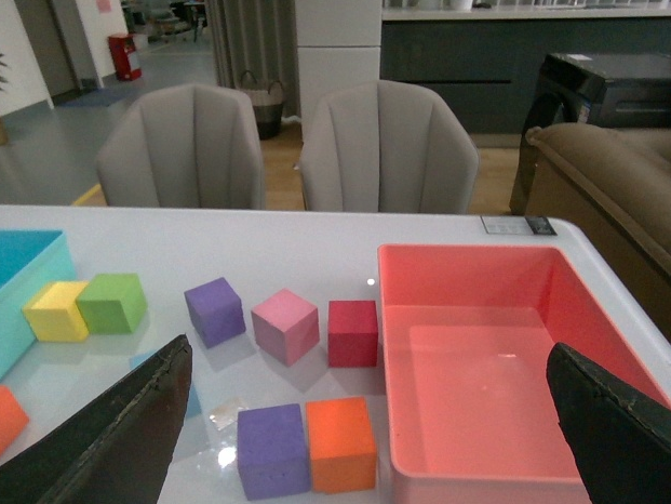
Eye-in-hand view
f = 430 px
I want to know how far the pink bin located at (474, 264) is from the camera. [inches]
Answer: About 23.7 inches.
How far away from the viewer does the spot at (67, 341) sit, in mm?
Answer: About 584 millimetres.
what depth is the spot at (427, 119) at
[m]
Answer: About 1.046 metres.
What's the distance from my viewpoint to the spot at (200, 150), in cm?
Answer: About 110.7 centimetres.
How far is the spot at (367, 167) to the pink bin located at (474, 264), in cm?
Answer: About 53.0 centimetres.
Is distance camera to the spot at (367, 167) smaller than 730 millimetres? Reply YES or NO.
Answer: NO.
